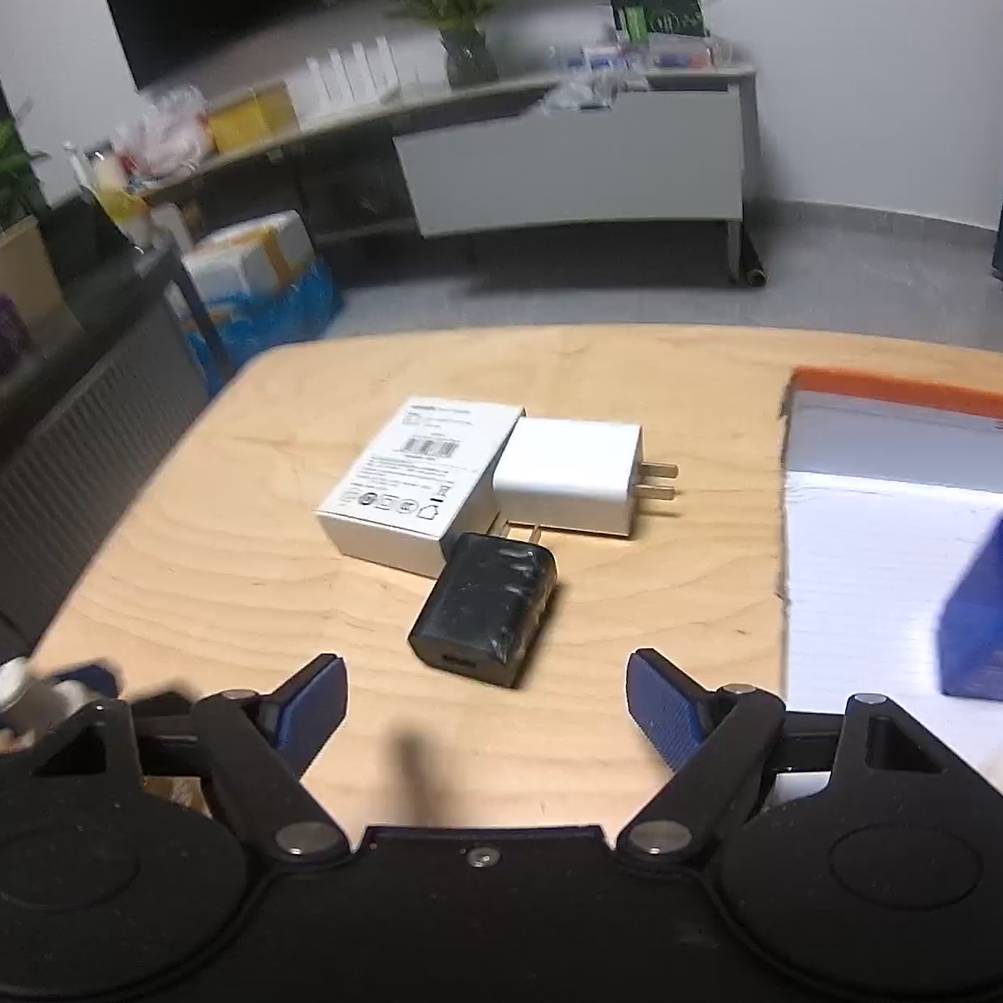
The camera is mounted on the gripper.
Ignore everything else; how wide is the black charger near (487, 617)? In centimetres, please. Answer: Maybe 3.7 centimetres.
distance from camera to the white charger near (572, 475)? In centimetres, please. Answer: The camera is 21.2 centimetres from the white charger near (572, 475).
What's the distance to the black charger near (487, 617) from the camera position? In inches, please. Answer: Its depth is about 7.3 inches.
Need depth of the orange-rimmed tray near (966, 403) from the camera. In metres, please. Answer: Estimated at 0.169 metres.
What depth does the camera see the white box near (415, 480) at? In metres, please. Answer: It's roughly 0.228 metres from the lens.
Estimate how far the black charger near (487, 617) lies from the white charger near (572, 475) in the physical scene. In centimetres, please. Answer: Best guess: 6.1 centimetres.
